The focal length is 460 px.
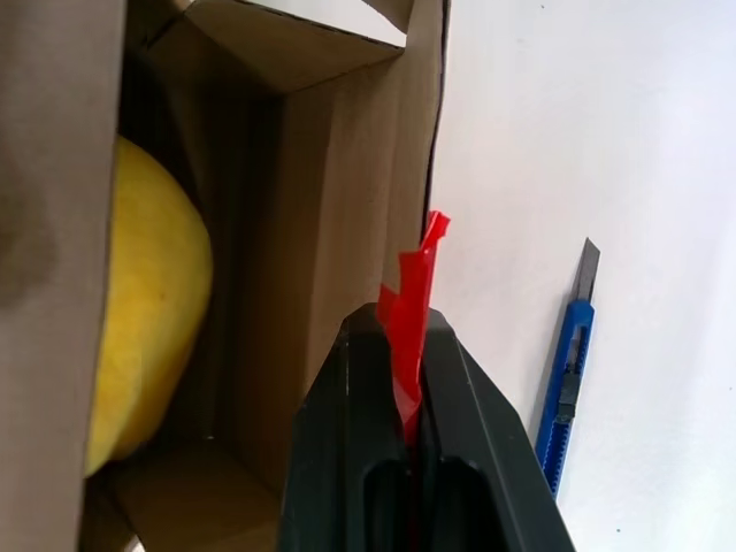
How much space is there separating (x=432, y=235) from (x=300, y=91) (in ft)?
0.27

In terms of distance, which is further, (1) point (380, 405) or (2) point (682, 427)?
(2) point (682, 427)

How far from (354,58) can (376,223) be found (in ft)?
0.13

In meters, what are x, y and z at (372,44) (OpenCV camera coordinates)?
(0.003, -0.051, 0.098)

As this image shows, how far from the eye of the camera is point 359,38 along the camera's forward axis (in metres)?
0.10

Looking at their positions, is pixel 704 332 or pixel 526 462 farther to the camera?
pixel 704 332

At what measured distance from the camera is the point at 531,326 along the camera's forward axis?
214 millimetres

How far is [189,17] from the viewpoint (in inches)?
3.76

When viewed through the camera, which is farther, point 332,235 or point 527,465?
point 332,235

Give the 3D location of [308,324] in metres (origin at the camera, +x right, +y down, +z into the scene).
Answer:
(-0.014, 0.013, 0.123)

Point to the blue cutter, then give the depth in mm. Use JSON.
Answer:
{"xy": [569, 381], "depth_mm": 204}

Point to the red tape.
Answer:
(412, 316)

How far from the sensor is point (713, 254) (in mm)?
232

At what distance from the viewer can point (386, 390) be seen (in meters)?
0.06

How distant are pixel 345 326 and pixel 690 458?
0.838ft

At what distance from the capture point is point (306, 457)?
0.06 m

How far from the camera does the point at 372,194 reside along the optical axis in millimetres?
105

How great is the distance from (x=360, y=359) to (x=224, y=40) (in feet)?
0.27

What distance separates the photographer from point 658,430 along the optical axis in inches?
9.16
